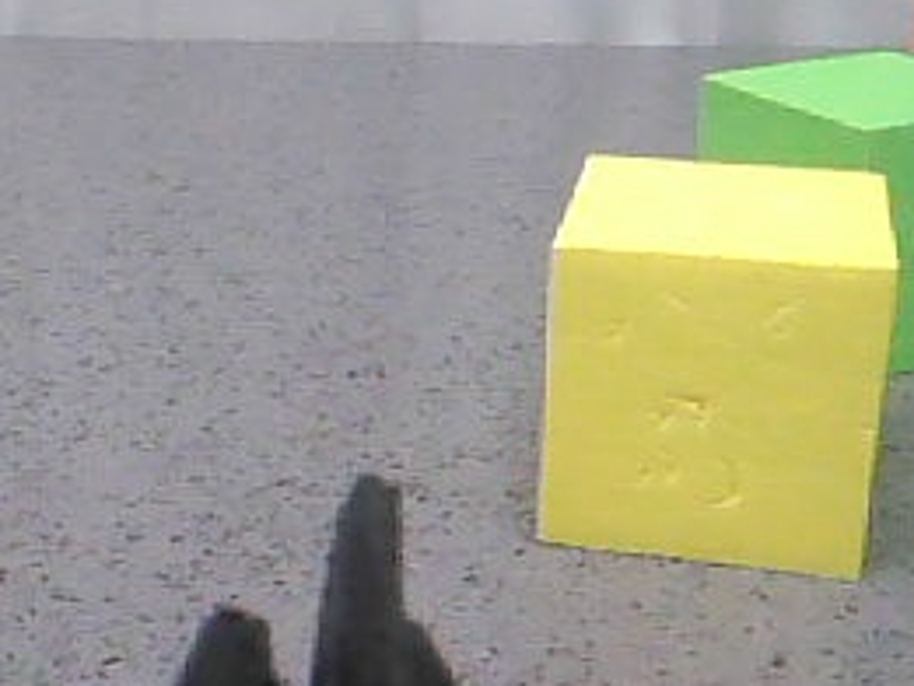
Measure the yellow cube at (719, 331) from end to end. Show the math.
Real span ≈ 8.0 cm
Edges: (696, 559), (736, 165)
Span in the image = √((736 - 696)² + (559 - 165)²) = 396 px
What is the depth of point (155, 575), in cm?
32.3
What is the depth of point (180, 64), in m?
0.72
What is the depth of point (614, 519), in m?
0.33
